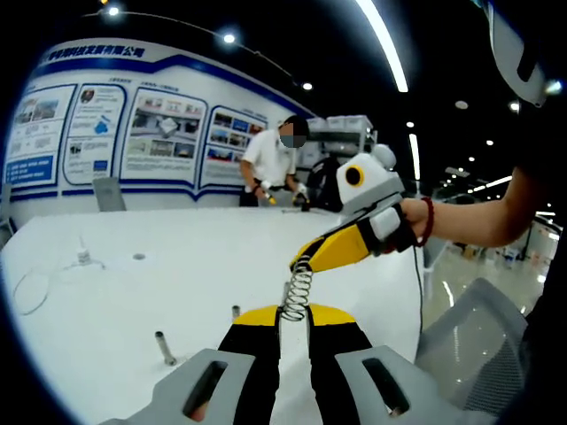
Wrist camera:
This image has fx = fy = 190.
<question>Depth reading at the surface at x=155, y=99, in feet? Round it.</question>
<answer>5 feet.</answer>
<question>State how much farther from the camera the surface at x=290, y=188 is than the surface at x=183, y=296. In feet, please. Round it.</question>
<answer>5 feet.</answer>
<question>Quick one: depth of the surface at x=212, y=294, in feet? Round it.</question>
<answer>1 foot.</answer>
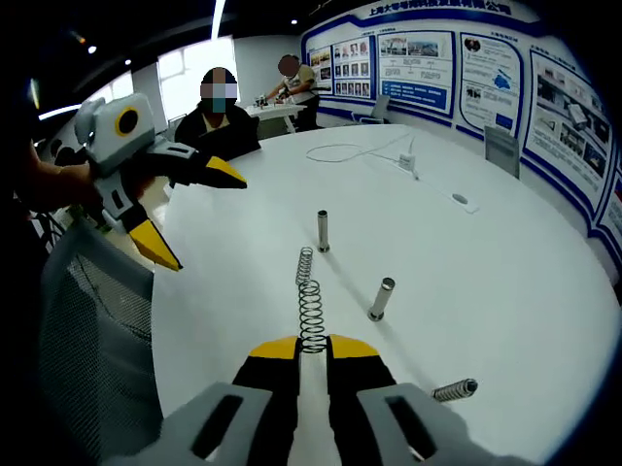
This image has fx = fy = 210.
<question>Depth reading at the surface at x=384, y=208, in feet? Round it.</question>
<answer>1 foot.</answer>
